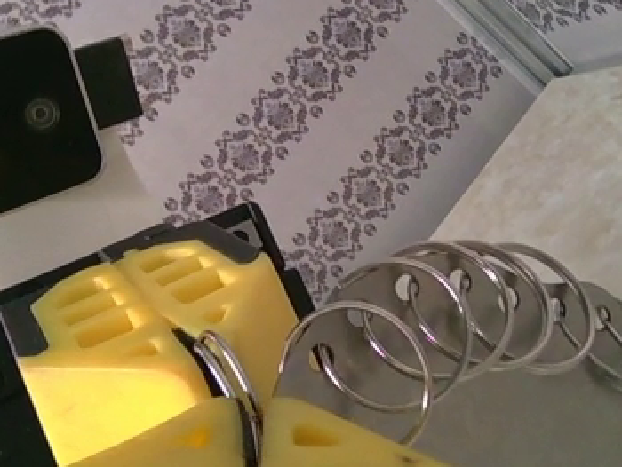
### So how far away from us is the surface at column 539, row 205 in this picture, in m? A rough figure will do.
0.63 m

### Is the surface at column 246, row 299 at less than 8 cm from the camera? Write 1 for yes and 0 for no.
0

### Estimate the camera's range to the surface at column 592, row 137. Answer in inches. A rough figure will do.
25 in

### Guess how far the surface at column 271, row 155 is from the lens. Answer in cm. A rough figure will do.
76 cm

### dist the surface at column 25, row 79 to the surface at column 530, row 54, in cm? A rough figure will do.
74 cm

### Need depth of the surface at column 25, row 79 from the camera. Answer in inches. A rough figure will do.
6 in

